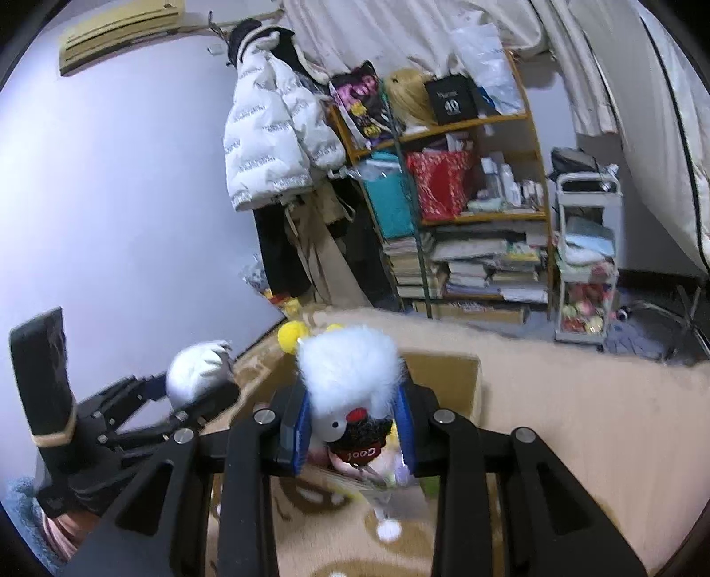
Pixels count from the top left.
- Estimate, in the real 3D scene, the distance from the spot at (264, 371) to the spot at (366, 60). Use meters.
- Somewhere around 1.101m.
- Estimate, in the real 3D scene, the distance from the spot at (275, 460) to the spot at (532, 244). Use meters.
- Somewhere around 1.043m.
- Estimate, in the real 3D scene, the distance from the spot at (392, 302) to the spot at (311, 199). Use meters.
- Somewhere around 0.608m.
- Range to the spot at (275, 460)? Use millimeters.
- Depth: 65mm.
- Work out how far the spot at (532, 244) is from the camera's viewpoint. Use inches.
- About 32.7in.
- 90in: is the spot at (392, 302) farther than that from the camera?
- No
